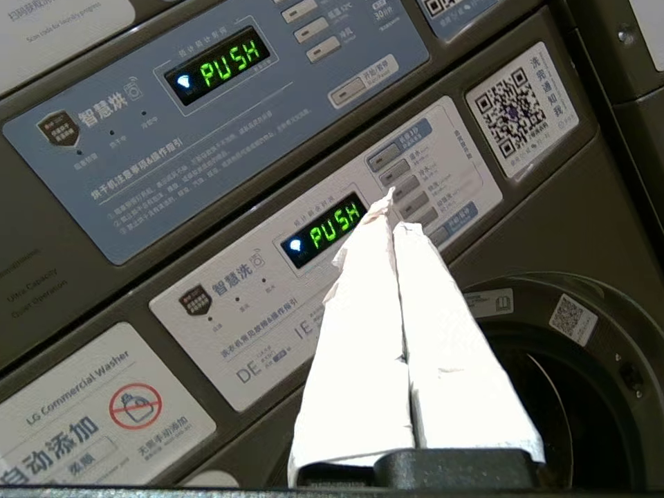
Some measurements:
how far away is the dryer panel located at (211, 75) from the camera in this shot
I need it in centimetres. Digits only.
30.5

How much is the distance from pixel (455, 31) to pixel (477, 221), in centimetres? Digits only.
15.7

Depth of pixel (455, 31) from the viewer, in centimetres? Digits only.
36.5

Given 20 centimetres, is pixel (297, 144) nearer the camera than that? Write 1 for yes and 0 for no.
0

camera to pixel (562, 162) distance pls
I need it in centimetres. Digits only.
41.8

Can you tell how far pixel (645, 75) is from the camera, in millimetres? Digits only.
432

